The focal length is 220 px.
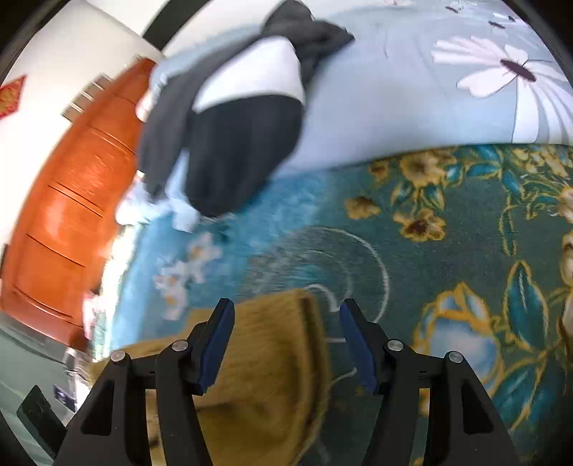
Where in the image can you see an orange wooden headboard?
(61, 222)

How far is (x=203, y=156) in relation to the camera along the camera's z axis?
0.791 ft

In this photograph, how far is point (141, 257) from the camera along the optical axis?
506 millimetres

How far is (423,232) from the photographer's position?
138mm

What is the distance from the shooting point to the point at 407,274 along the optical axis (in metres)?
0.134

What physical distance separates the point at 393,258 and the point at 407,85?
167 millimetres

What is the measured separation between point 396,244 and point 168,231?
1.481 feet

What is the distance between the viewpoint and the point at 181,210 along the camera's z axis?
0.369 m

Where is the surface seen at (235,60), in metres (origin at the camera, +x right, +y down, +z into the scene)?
(-0.064, -0.234, 0.198)

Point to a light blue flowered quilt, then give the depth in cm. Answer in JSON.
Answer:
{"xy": [412, 93], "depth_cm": 13.9}

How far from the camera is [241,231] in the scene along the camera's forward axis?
10.51 inches

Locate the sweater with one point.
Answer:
(272,362)

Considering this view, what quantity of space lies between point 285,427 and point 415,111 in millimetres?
273

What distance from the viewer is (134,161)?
0.923 meters

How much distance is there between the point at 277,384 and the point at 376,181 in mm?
188

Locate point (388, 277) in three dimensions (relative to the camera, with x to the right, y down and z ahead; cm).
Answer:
(7.2, 2.2, 14.2)

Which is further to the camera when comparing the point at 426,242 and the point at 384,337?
the point at 426,242

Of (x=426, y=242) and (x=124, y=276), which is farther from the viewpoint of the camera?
(x=124, y=276)

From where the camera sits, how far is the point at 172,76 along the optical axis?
259mm

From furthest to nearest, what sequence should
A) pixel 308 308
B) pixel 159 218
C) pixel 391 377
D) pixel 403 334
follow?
pixel 159 218 → pixel 308 308 → pixel 403 334 → pixel 391 377
